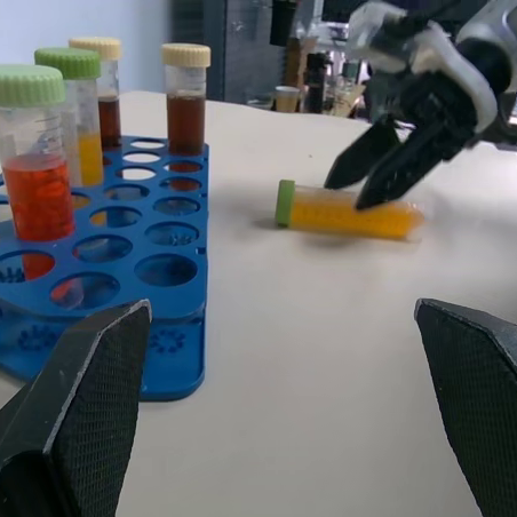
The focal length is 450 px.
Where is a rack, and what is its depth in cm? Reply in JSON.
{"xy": [87, 269], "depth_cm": 19.6}
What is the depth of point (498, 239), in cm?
36.0
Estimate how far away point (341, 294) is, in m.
0.272
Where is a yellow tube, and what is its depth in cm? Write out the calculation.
Location: (347, 214)
Edges: (277, 202), (419, 225)
Apparent span = sqrt((419 - 277)^2 + (225 - 202)^2) = 144 px
Real span: about 10.9 cm
Depth = focal length * real span / apparent span = 450 * 10.9 / 144 = 34.1 cm
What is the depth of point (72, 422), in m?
0.062
